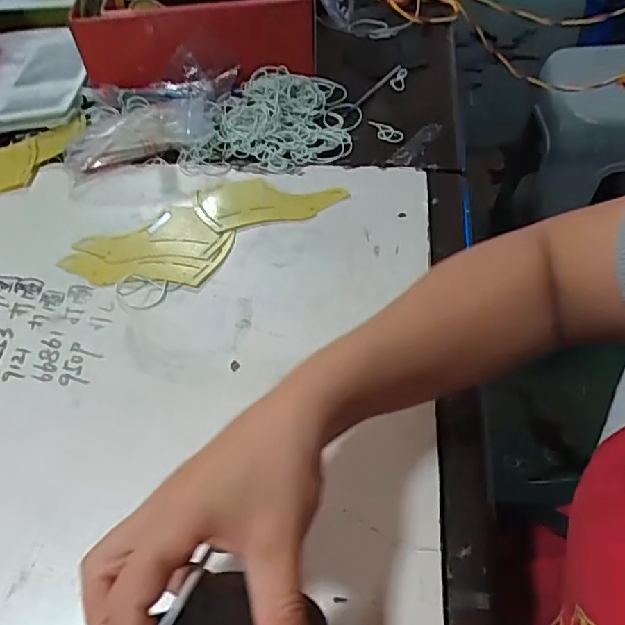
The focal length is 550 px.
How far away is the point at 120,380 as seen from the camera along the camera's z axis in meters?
0.427

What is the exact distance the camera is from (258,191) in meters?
0.547

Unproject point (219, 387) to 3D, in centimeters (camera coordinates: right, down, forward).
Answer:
(-7.0, 5.7, 41.7)

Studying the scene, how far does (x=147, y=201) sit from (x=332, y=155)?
0.198 meters

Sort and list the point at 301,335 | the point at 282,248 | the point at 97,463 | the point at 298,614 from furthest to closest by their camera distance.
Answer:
1. the point at 282,248
2. the point at 301,335
3. the point at 97,463
4. the point at 298,614

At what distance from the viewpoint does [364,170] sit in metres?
0.562

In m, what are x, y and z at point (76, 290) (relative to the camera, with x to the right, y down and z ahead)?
(-0.209, -0.019, 0.489)

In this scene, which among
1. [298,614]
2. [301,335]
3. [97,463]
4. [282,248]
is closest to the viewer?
[298,614]

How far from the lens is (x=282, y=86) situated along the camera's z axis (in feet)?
2.079

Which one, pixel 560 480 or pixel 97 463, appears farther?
pixel 560 480

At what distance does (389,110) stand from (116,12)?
33.9cm

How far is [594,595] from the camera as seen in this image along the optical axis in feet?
0.704

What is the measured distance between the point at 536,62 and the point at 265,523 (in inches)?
86.28

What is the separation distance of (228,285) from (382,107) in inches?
12.16

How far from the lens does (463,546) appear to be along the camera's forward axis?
1.118 ft

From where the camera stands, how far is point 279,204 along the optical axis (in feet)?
1.758

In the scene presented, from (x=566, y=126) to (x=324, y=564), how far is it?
1043mm

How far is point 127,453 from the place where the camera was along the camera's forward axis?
1.286 feet

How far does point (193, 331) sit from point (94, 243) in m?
0.151

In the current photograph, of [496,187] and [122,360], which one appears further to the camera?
[496,187]

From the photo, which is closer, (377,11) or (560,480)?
(377,11)

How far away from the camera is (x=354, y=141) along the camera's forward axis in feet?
1.949

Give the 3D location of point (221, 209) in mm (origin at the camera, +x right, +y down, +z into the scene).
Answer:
(-89, -100, 534)
